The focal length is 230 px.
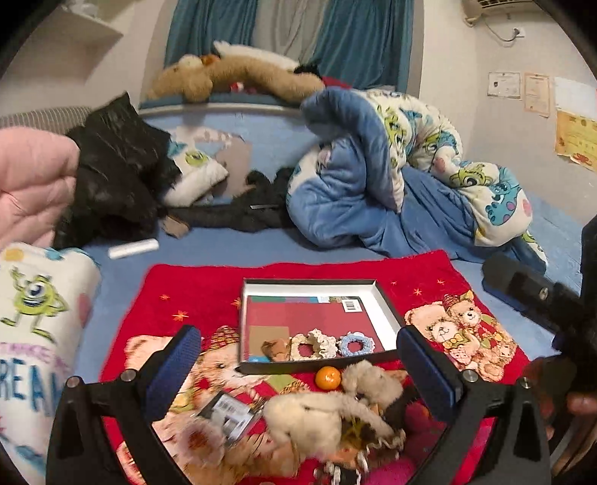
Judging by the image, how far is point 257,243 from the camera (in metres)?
0.736

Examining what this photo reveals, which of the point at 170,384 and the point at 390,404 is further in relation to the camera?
the point at 390,404

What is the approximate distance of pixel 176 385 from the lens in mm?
71

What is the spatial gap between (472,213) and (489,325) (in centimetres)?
50.9

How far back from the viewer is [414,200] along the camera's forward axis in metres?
0.785

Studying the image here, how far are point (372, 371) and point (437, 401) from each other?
0.265 m

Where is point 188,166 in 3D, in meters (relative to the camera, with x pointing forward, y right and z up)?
(0.854, -0.456, 0.320)

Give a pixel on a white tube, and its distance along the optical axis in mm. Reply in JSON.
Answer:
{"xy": [133, 248], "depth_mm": 564}

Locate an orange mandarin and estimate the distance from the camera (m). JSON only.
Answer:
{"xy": [328, 378], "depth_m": 0.302}

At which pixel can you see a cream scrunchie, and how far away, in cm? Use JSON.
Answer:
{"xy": [315, 343], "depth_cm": 35.3}

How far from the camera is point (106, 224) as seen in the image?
0.521 m

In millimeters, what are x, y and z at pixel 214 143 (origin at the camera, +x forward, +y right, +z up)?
(993, -401, 483)

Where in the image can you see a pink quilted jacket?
(29,186)

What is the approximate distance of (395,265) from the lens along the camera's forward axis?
652 millimetres

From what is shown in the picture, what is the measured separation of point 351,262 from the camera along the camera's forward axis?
69.6 centimetres

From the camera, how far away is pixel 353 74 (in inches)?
54.06

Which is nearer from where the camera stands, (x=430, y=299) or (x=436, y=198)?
(x=430, y=299)

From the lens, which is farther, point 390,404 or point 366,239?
point 366,239

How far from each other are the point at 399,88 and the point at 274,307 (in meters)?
1.406

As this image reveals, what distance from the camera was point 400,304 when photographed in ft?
1.669

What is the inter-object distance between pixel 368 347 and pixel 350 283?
0.184 m

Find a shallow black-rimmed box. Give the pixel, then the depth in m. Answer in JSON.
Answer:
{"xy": [385, 304], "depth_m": 0.476}

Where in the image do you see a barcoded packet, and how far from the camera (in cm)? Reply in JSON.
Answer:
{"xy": [230, 410], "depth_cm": 24.4}
